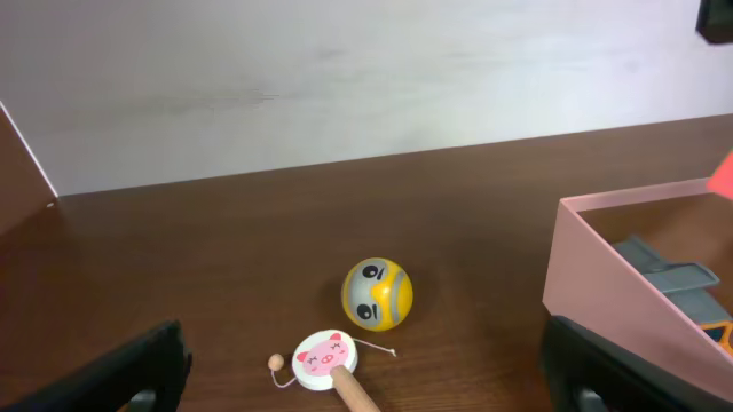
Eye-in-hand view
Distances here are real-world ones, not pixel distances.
### How much distance lies between the spot at (686,24) and the spot at (466,386), point to point?
63.0 cm

### What is the distance between the camera and the spot at (661,318)?
18.2 cm

### I'd like the distance from the camera to the spot at (687,277).
22.9 cm

### Compute the depth of the spot at (548,331) in camera coordinates.
9.3 cm

### Could you figure out which of the spot at (223,171) and the spot at (466,386) is farther away?
The spot at (223,171)

### i need the depth for the spot at (292,389)
27.4 cm

